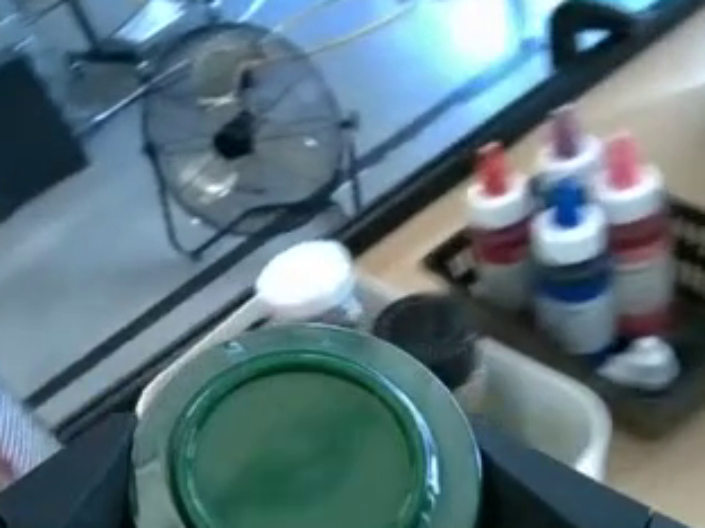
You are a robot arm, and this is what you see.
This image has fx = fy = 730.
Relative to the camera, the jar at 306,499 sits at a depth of 0.09 meters.
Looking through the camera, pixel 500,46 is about 2.44 meters away.
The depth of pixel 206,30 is 1.80 meters.
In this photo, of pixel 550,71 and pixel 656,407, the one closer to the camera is pixel 656,407.
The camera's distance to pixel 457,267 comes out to 0.45 meters.
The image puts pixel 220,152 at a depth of 1.86 meters.
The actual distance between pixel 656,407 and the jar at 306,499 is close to 0.29 meters.
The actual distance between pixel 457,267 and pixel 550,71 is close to 0.29 meters.
